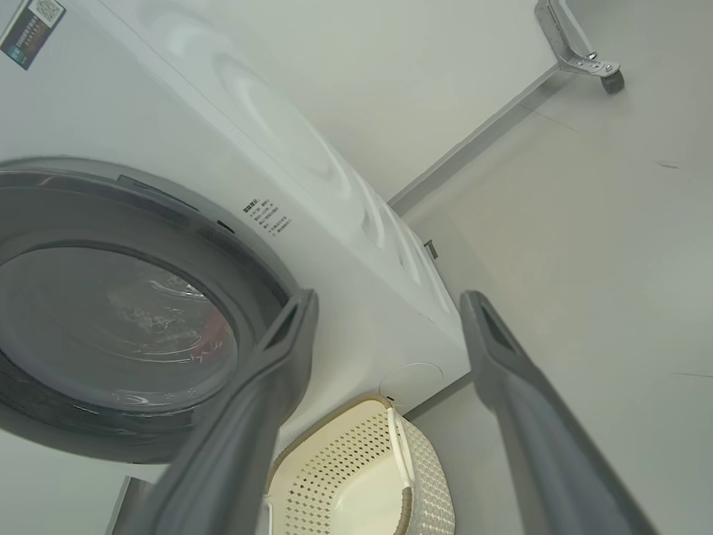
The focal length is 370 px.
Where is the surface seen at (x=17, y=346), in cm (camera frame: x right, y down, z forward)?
(-38.7, 9.0, 42.1)

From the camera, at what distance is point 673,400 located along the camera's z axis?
37.5 centimetres

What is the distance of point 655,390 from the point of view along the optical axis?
15.39 inches

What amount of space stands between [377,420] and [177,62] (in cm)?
49.6

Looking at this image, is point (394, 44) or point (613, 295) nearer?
point (613, 295)

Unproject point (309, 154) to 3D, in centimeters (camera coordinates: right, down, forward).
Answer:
(-6.7, -15.8, 51.9)

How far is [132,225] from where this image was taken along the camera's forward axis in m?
0.317

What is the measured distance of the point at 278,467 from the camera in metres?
0.559

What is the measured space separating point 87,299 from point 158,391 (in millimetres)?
154

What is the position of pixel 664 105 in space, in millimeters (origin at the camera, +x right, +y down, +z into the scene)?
(559, -294, 625)

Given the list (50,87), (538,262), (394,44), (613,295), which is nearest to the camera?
(50,87)

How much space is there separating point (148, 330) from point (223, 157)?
0.780ft

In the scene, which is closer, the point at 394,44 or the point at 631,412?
the point at 631,412

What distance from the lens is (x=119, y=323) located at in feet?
1.403

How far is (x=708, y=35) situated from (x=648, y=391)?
0.735 m

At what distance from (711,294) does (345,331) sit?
44.2cm

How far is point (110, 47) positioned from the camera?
26.8cm

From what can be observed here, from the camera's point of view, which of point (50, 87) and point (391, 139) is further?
point (391, 139)

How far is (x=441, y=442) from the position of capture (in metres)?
0.535

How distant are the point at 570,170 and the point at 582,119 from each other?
0.158 m

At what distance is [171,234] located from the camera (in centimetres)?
32.1

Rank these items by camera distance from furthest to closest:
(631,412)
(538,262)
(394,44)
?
(394,44) > (538,262) > (631,412)

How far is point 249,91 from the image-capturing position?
47.4 centimetres
